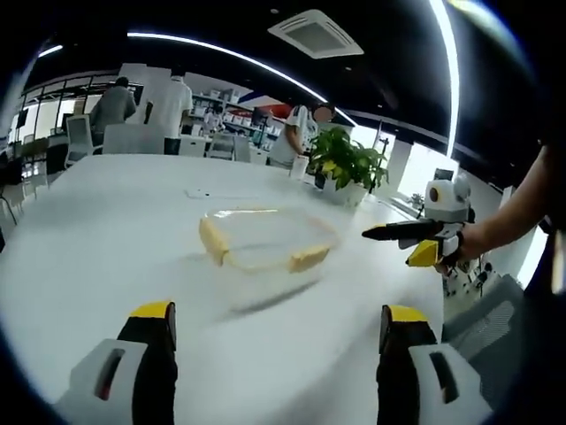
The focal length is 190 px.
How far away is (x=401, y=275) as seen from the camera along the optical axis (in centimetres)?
35.6

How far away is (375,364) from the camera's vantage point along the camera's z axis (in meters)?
0.145

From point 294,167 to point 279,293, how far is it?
35.70 inches

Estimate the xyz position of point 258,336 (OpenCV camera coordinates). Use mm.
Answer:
(-22, 116, 161)

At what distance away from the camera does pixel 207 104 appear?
4.228 metres

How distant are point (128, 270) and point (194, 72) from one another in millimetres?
5451

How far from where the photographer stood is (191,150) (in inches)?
107.79

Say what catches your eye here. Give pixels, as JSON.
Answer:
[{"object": "clear container", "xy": [267, 244]}]

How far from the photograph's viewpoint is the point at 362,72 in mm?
2653

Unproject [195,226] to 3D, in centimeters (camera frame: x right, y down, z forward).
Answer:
(-15.1, 1.2, 31.1)

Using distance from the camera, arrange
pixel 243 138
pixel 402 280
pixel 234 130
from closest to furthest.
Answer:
pixel 402 280, pixel 243 138, pixel 234 130

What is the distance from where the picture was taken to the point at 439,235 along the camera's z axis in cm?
17.6

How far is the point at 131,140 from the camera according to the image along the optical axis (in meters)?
0.852

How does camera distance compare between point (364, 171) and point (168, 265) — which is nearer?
point (168, 265)

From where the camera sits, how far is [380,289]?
288mm

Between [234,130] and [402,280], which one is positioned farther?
[234,130]

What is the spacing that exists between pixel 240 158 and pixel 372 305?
2.415m

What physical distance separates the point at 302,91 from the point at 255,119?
173.8 centimetres
